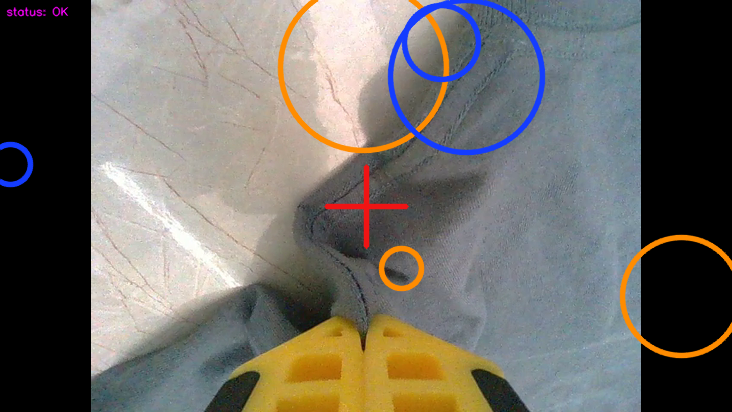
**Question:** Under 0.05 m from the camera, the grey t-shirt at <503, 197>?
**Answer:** No.

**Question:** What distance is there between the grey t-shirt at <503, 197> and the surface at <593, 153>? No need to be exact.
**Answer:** 0.04 m.

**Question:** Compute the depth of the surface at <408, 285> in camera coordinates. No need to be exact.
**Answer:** 0.13 m.

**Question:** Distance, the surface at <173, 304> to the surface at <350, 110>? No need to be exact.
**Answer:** 0.09 m.

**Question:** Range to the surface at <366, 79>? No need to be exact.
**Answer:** 0.09 m.

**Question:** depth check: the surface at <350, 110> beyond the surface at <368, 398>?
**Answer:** Yes.

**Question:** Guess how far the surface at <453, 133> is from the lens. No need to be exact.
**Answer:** 0.11 m.

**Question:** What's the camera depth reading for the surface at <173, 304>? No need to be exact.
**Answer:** 0.11 m.

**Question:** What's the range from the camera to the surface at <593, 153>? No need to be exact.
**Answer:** 0.14 m.

